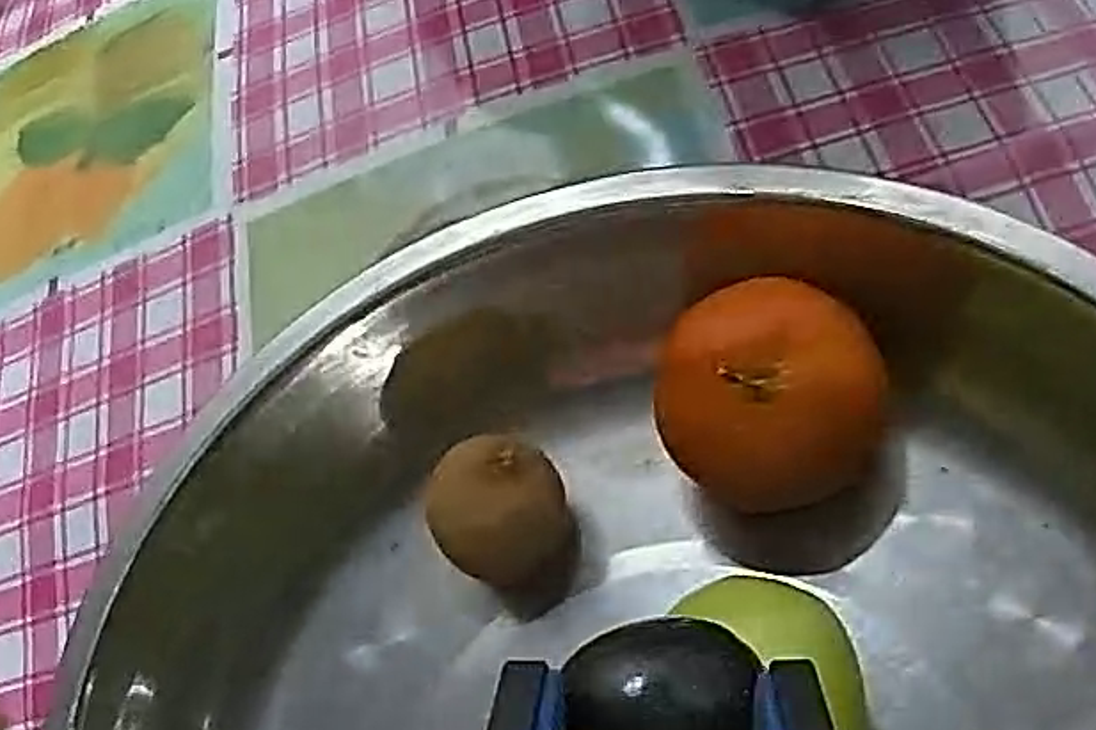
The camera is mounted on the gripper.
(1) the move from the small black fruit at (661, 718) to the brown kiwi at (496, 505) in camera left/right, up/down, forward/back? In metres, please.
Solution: 0.028 m to the left, 0.019 m up and 0.067 m forward
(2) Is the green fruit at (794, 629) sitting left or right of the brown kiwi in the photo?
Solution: Right
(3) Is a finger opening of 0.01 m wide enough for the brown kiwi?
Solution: No
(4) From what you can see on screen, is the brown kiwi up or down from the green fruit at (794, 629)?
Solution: Up
